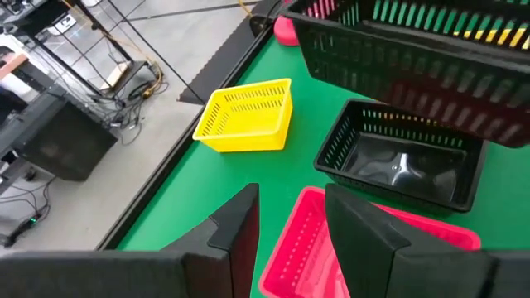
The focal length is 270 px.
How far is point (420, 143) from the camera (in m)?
0.332
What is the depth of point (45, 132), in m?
1.937
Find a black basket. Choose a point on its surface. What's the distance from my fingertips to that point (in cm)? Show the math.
Where the fingertips would meet: pixel (292, 198), depth ~ 11.0 cm
Black basket: pixel (392, 156), depth ~ 33.8 cm
Ahead = object depth - fingertip depth = 33.8 - 11.0 = 22.8 cm
Right of the fingertips ~ 14.9 cm
Down from the fingertips ~ -1.4 cm
Straight-line distance = sqrt(ahead**2 + right**2 + down**2) = sqrt(22.8**2 + 14.9**2 + (-1.4)**2) = 27.3 cm
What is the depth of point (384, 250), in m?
0.062
